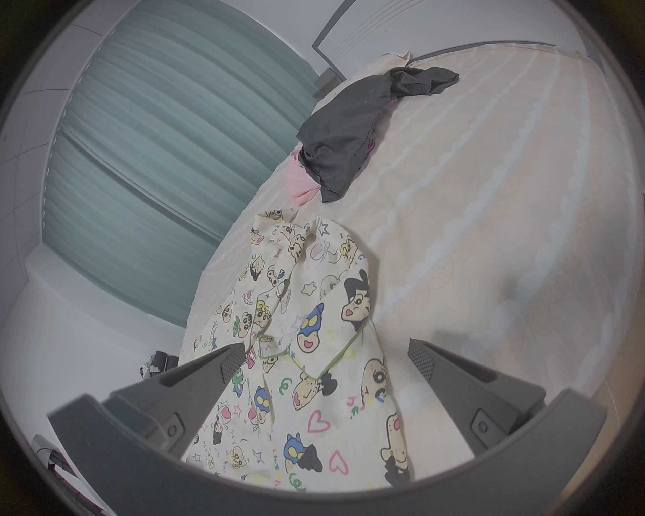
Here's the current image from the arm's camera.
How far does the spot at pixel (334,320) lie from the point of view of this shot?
16.3 centimeters.
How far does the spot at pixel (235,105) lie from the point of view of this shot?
100.7 centimeters.
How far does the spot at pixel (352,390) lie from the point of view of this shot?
11.8 centimeters.
